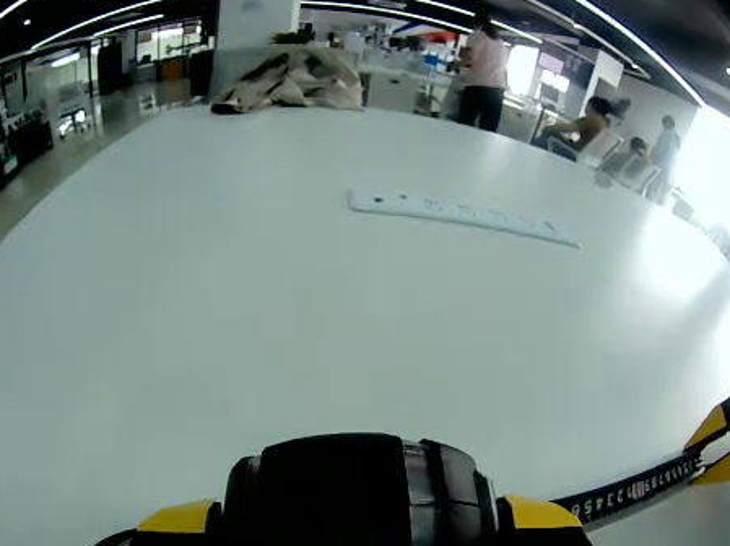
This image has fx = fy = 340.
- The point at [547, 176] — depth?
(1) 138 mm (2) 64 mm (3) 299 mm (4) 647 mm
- 4
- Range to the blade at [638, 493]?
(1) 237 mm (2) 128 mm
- 2
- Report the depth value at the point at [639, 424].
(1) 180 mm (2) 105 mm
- 1
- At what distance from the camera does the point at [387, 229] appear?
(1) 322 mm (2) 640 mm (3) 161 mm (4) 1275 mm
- 1
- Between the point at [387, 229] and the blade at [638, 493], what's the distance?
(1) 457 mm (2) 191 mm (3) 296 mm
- 3
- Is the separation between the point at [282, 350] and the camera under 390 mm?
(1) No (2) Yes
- 2
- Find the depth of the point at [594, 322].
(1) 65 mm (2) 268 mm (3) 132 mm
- 2
